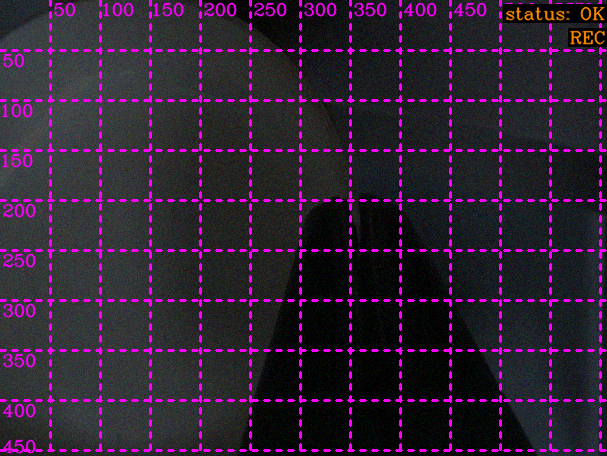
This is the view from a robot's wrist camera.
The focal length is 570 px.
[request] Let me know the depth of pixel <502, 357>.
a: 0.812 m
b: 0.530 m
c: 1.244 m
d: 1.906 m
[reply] a
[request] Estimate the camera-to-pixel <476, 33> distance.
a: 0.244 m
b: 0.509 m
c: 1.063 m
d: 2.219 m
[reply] b
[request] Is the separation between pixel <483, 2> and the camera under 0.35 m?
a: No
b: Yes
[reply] a
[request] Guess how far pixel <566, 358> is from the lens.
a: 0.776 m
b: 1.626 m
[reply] a
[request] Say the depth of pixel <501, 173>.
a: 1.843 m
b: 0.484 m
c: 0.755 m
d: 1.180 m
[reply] c
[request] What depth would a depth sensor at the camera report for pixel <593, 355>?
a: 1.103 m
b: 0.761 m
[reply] b
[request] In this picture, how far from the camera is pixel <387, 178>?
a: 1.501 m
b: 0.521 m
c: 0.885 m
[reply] c
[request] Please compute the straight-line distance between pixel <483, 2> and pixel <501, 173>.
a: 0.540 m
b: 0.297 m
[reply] b
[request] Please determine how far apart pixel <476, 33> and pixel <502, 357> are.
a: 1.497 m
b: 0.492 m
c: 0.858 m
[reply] b
